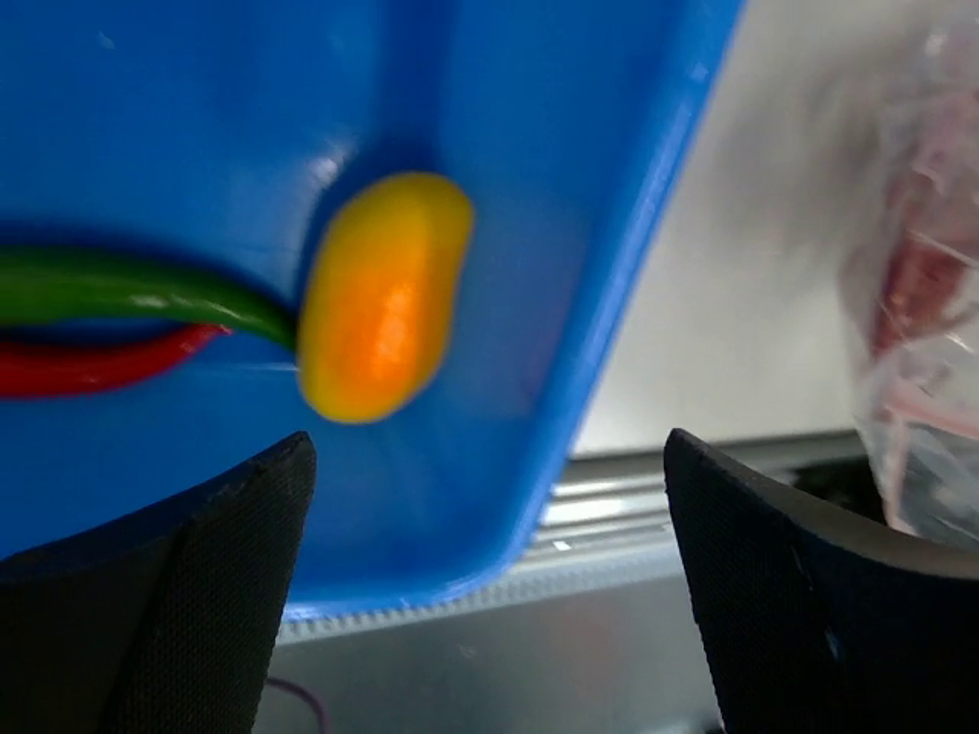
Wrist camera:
Input: need to line the fingers up with the red chili at pixel (35, 370), which way, left or right?
Output: left
Input: Under 32 cm from my fingertips to the glossy green chili pepper at pixel (49, 283)? Yes or no?
Output: yes
Input: How far forward of the tool tip is the red chili at pixel (35, 370), along the tool axis?
Output: 6.7 cm
